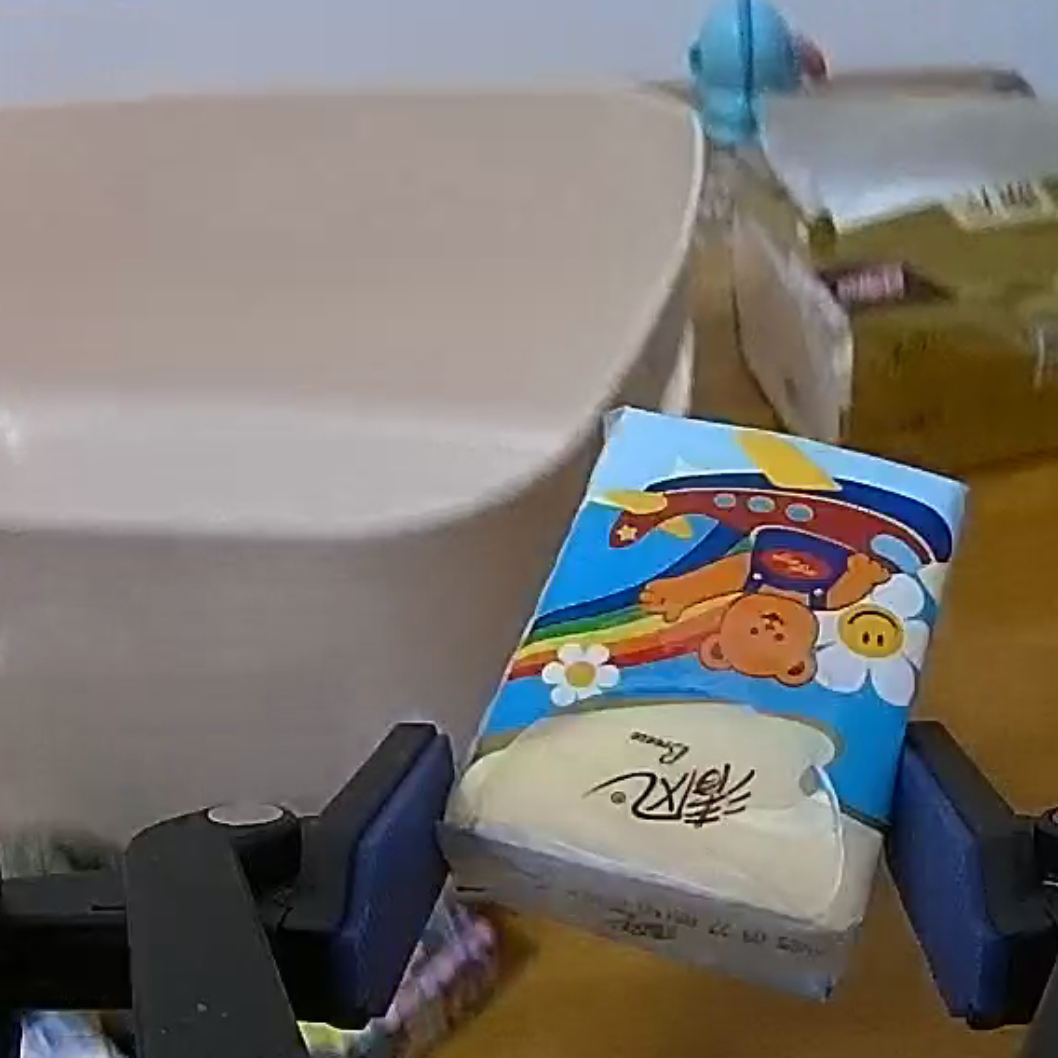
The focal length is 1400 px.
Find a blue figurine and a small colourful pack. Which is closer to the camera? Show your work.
Blue figurine: pixel (751, 54), depth ≈ 60.0 cm
Small colourful pack: pixel (688, 736), depth ≈ 12.7 cm
Compare the depths: 12.7 < 60.0
Closer to the camera: small colourful pack
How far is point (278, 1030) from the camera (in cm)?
7.0
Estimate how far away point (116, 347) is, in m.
0.44
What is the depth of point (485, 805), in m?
0.12
